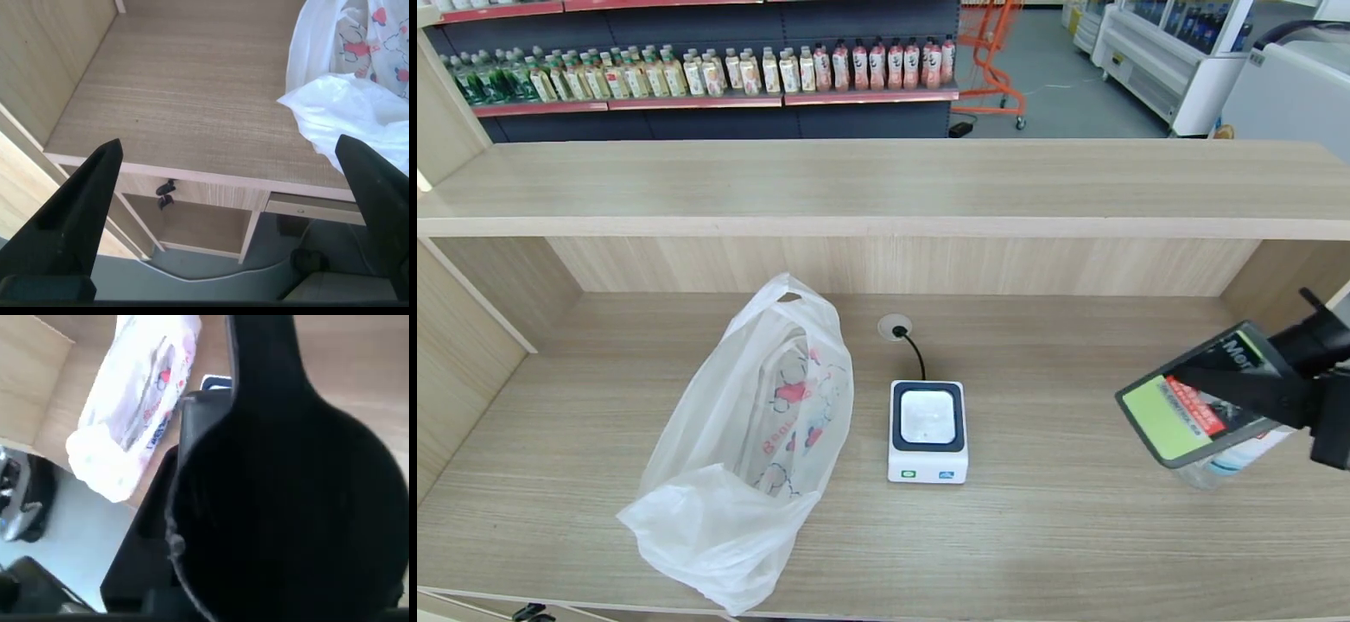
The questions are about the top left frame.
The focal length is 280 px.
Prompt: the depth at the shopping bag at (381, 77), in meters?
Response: 0.384 m

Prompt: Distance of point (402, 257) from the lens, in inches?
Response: 3.3 in

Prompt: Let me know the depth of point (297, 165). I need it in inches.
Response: 13.7 in

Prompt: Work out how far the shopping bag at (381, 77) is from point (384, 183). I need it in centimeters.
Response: 36.1 cm

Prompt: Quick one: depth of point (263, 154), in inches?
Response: 14.1 in

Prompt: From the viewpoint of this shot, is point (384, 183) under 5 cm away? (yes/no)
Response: no

